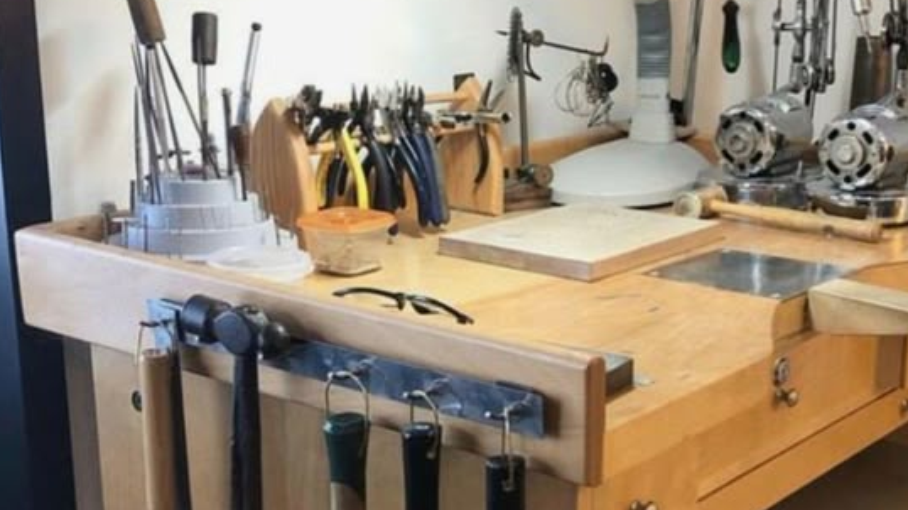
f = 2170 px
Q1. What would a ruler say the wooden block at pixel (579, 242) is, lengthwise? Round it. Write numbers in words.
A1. twenty-six centimetres

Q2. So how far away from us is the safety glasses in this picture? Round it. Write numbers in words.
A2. one hundred eighty-one centimetres

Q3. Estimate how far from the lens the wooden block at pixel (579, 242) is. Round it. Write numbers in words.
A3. two hundred six centimetres

